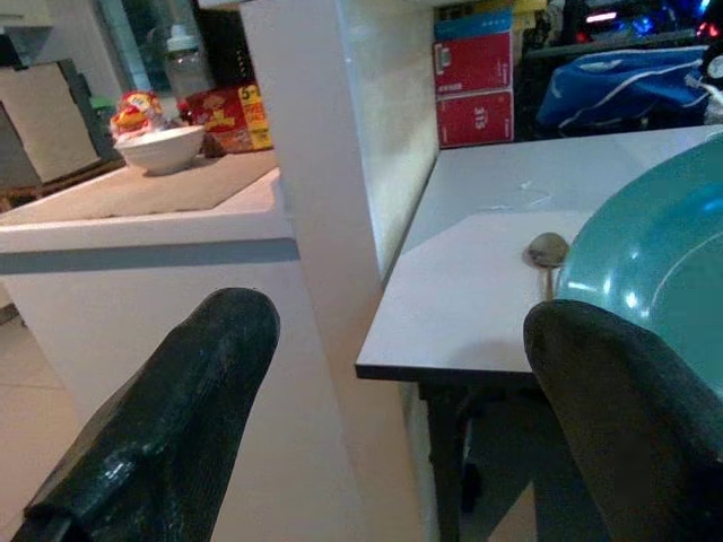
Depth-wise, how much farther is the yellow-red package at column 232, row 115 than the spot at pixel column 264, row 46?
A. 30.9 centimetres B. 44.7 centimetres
B

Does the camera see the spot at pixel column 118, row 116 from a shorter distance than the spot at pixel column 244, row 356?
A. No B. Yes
A

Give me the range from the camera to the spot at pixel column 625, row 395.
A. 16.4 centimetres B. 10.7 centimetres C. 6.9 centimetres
C

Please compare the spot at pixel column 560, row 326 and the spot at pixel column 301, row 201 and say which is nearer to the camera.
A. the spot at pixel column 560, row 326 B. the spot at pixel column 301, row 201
A

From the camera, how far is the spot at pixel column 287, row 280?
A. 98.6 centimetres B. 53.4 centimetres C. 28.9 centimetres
B

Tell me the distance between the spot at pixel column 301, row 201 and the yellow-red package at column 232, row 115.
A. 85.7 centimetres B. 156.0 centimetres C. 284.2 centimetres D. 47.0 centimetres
D

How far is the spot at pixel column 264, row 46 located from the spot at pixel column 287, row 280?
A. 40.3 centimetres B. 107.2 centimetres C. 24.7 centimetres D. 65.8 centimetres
C

